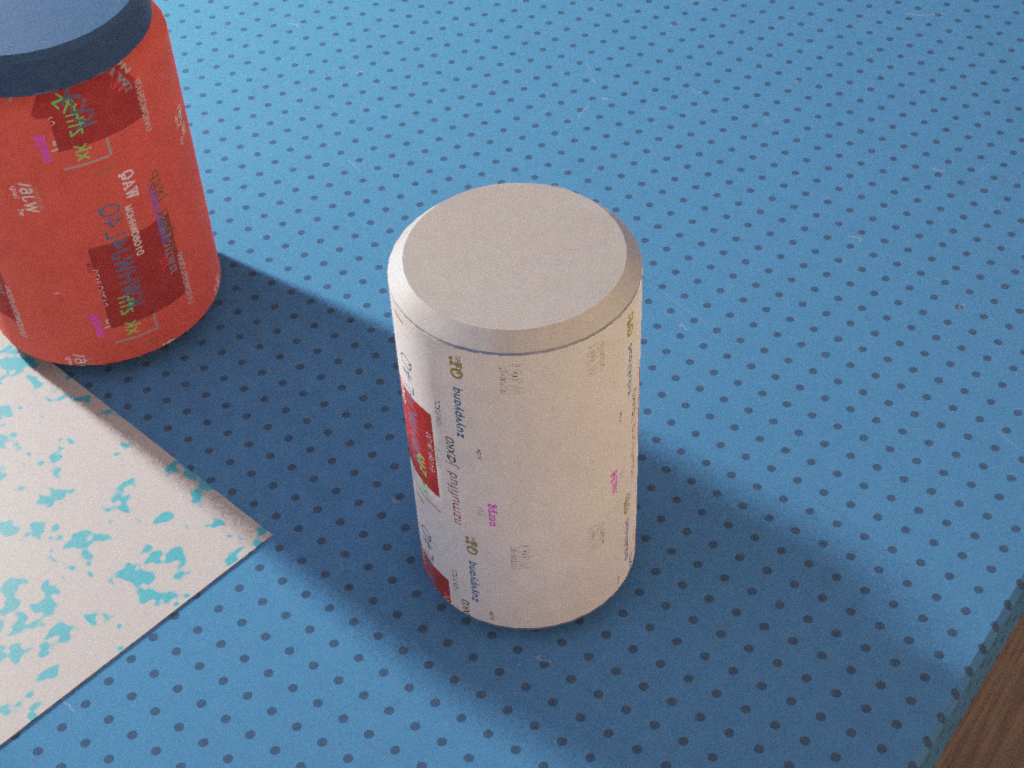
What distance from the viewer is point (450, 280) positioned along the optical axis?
16.06 inches

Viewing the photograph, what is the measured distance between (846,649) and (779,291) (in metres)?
0.16

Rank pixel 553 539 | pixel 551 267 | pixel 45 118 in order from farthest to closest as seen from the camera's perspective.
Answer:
pixel 45 118, pixel 553 539, pixel 551 267

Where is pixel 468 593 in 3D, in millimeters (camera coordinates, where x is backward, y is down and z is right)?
(-471, 61, -13)

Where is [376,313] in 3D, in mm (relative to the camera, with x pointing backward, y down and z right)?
(-581, -25, -49)

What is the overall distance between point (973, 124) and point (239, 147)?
29.6 centimetres

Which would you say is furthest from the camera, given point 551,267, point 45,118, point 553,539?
point 45,118

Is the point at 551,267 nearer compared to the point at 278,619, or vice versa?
the point at 551,267

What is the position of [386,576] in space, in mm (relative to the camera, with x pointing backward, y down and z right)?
(-496, 59, -39)

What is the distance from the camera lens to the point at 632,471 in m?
0.46

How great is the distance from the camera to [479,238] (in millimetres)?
419

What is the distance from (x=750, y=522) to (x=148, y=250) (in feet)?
0.71

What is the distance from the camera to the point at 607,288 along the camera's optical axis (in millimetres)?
404

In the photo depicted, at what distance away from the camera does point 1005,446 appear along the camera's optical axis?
0.52m

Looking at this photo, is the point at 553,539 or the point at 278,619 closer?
the point at 553,539

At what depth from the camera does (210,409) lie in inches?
21.65

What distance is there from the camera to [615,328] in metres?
0.40

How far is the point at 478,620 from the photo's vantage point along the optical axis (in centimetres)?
47.8

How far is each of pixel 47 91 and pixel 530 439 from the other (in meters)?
0.19

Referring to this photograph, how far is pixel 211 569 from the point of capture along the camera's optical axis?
0.50 metres

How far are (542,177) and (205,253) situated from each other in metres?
0.14

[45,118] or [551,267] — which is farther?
[45,118]

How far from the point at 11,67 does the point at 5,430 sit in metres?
0.13
